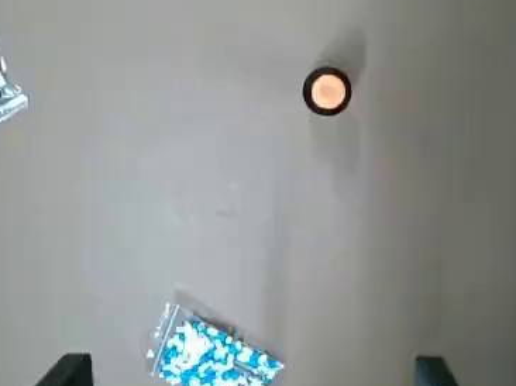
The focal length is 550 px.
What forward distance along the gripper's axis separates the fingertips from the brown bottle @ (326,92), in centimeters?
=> approximately 33.3 centimeters
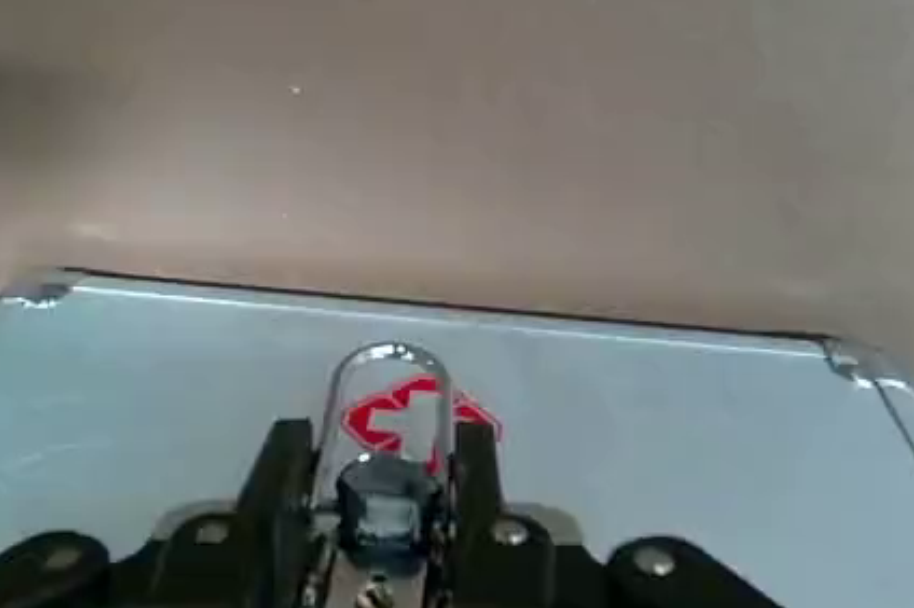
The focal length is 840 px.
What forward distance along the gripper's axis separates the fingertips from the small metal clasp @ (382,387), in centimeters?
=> approximately 3.3 centimeters
